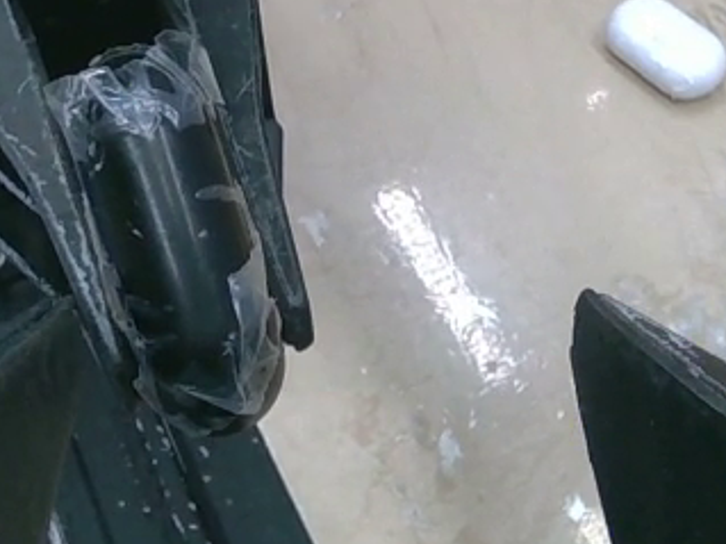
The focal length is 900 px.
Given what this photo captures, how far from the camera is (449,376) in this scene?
0.423 meters

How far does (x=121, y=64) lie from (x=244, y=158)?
2.7 cm

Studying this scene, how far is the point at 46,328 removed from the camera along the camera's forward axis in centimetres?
12.7

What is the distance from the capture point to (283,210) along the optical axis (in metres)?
0.161

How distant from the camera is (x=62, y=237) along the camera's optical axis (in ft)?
0.490

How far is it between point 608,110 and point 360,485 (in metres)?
0.231

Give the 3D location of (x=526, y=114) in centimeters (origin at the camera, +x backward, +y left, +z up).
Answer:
(-47.4, -8.7, 8.4)

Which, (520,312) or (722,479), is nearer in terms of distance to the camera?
(722,479)

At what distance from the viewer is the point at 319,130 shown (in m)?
0.484

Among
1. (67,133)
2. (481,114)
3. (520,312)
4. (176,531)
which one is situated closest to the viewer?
(67,133)

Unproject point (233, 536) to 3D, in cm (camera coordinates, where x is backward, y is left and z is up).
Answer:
(-40.3, 5.8, -11.6)

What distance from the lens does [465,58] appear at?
492mm

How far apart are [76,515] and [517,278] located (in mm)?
233

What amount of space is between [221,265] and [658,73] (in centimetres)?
37.8

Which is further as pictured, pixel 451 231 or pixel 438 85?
pixel 438 85

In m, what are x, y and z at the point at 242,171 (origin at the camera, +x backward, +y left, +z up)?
(-0.157, 0.021, 0.018)

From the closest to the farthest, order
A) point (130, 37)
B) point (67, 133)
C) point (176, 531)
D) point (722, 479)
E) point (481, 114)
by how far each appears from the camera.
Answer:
1. point (722, 479)
2. point (67, 133)
3. point (130, 37)
4. point (176, 531)
5. point (481, 114)

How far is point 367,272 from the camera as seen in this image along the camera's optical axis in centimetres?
44.8

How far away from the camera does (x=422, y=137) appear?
47.5 cm

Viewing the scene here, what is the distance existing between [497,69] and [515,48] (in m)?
0.017

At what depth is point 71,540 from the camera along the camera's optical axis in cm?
40.6

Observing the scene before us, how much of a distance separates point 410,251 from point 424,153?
57 mm

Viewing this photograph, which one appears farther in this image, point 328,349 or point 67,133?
point 328,349
